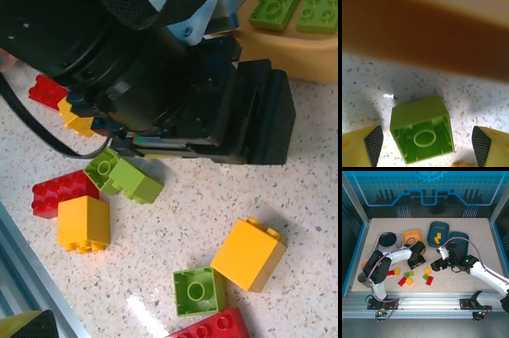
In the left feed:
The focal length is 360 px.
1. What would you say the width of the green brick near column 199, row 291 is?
0.036 m
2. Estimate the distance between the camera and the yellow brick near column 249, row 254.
0.235 m
